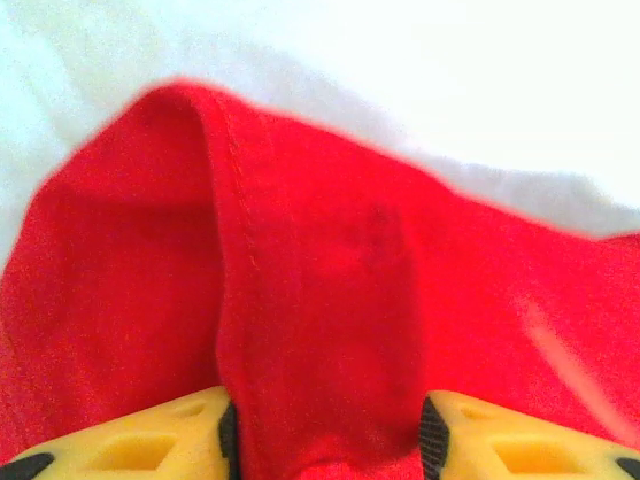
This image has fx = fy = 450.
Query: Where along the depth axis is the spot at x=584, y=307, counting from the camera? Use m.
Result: About 0.133 m.
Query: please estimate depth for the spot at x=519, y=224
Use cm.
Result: I'd say 13.2 cm.
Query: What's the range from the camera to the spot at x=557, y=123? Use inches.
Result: Estimated at 5.4 in.
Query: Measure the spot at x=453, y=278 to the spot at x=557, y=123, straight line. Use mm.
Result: roughly 61 mm
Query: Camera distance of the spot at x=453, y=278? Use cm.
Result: Around 12.3 cm.
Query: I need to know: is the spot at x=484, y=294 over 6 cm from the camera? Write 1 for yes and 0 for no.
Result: 1
